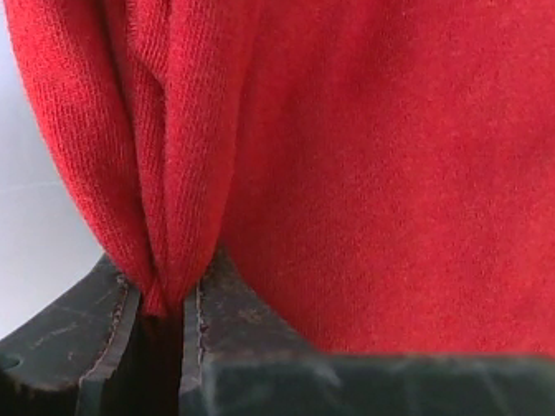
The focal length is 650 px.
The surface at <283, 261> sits 7 in from the camera.
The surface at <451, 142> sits 8 in from the camera.
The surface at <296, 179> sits 7 in from the camera.
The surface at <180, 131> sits 4 in from the camera.
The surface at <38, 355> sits 3 in from the camera.
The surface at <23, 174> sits 10 in from the camera.
